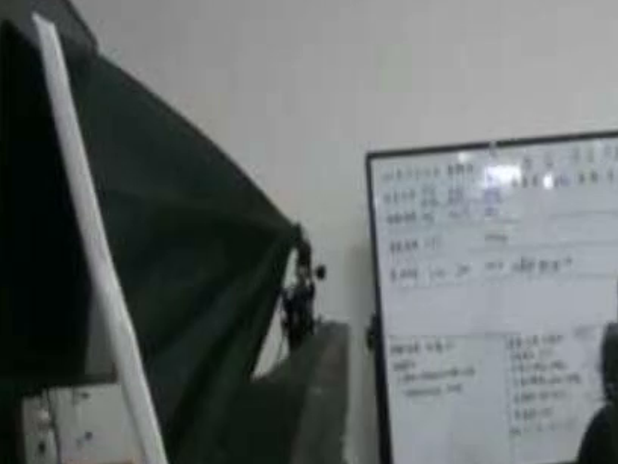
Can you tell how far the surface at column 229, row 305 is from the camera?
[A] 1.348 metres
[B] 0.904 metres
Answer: [A]
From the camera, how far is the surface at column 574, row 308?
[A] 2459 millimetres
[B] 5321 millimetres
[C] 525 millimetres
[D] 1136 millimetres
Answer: [A]
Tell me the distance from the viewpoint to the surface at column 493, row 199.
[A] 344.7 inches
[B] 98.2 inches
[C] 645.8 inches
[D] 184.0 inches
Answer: [B]
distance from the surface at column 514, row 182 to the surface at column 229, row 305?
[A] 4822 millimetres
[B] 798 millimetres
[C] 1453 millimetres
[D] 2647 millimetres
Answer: [C]
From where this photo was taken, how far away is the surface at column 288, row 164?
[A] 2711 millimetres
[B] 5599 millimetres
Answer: [A]
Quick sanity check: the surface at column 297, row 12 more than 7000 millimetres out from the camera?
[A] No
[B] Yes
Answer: [A]
